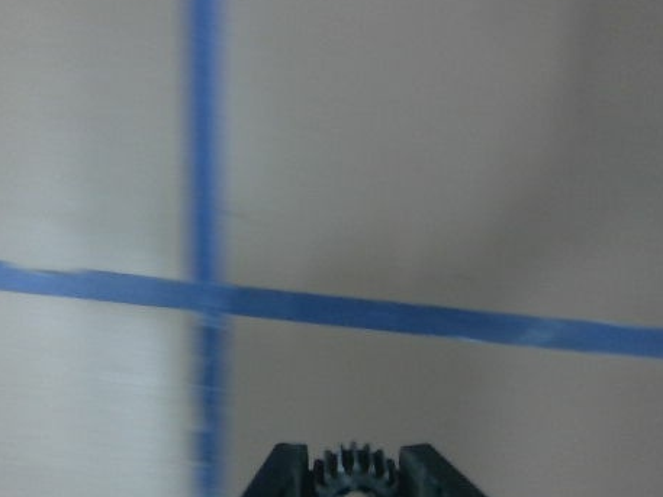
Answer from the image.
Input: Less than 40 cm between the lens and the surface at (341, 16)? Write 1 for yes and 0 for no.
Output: 1
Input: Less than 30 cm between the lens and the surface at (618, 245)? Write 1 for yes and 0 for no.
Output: 1
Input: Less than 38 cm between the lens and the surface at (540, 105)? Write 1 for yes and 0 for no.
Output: 1
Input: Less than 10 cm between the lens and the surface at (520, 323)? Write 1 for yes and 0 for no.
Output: 0
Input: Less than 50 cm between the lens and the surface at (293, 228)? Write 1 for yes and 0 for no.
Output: 1
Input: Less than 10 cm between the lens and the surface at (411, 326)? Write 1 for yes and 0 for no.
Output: 0
